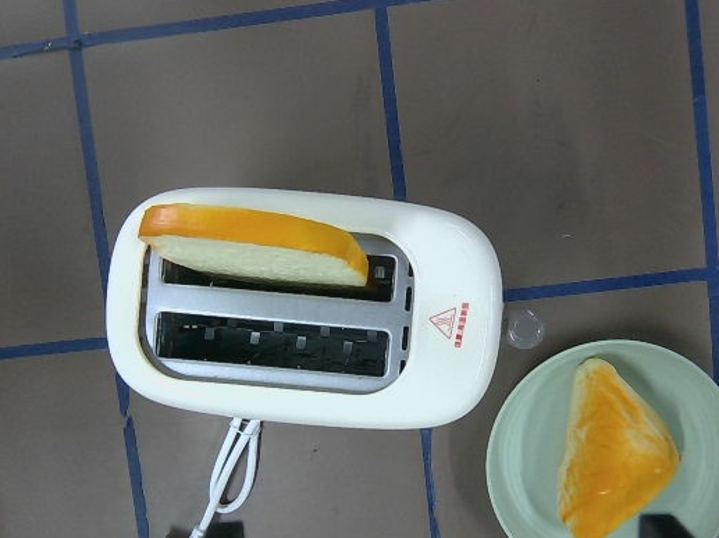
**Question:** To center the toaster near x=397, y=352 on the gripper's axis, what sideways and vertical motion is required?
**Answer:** 0.8 cm left; 0.5 cm up.

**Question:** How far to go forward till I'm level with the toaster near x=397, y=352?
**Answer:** 20.2 cm.

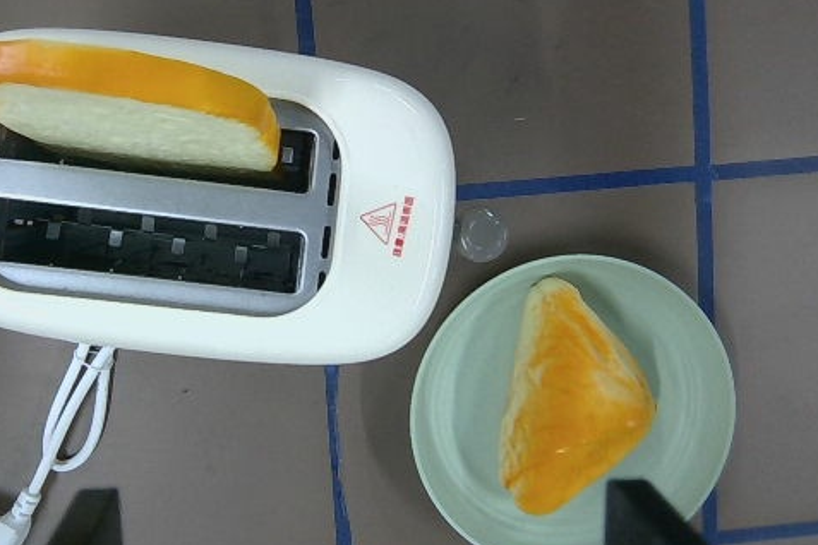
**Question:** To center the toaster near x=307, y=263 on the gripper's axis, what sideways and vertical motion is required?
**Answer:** 0.9 cm left; 1.8 cm up.

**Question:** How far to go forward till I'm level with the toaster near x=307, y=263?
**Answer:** 17.3 cm.

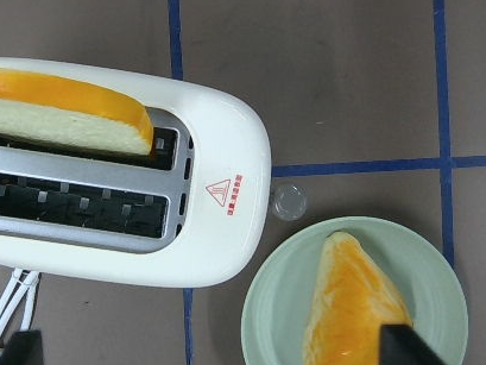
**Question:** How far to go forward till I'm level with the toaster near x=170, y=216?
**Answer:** 18.0 cm.

